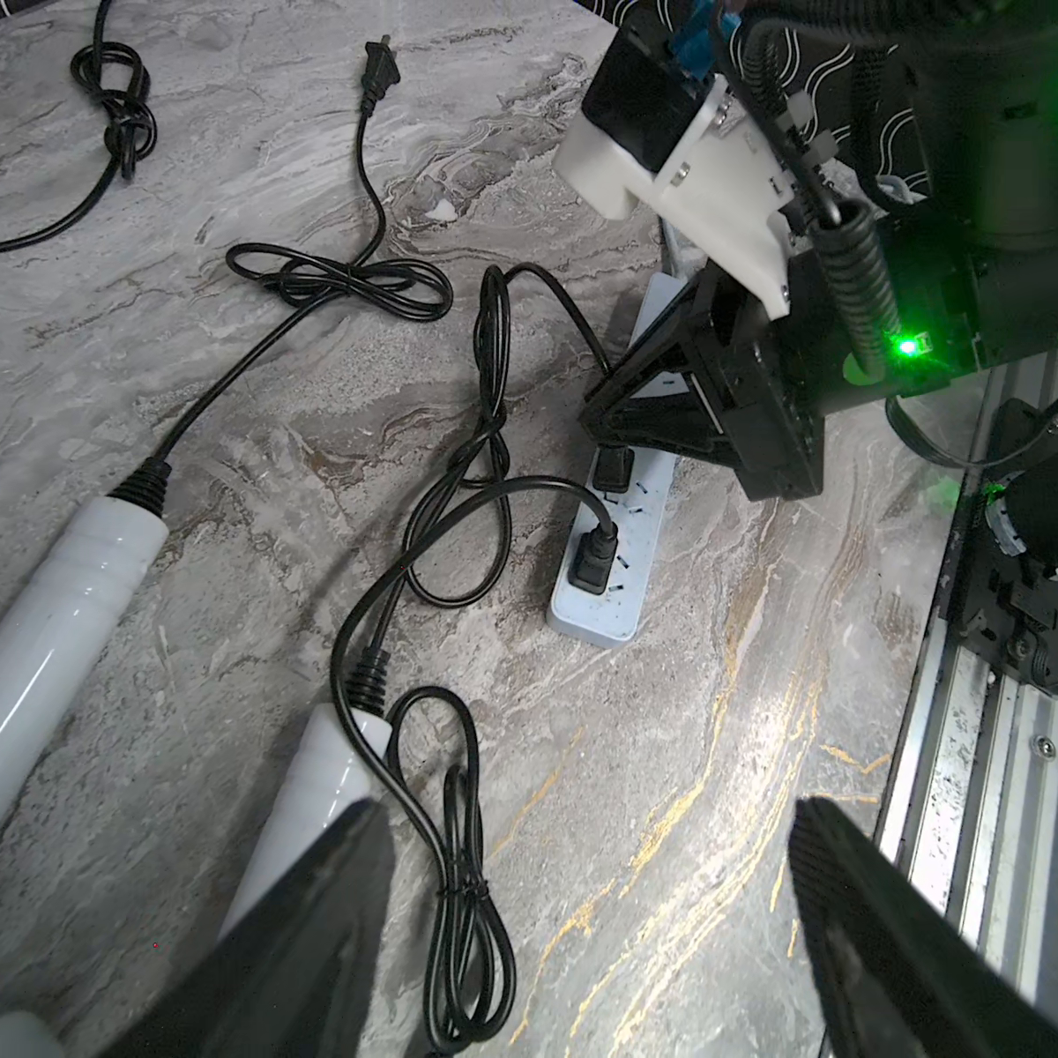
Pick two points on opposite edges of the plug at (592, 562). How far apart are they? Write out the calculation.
Physical size ≈ 3.2 cm
Endpoints: (585, 591), (602, 524)
Size in pixels = sqrt((602 - 585)^2 + (591 - 524)^2) = 69 px
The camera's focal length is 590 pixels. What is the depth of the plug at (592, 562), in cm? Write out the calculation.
Depth = focal length * physical size / size in pixels = 590 * 3.2 / 69 = 27.4 cm
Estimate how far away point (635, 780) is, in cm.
28.4
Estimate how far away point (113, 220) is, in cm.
35.1
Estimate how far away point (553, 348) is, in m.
0.380
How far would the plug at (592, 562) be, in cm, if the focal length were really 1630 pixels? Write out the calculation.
Depth = focal length * physical size / size in pixels = 1630 * 3.2 / 69 = 75.6 cm
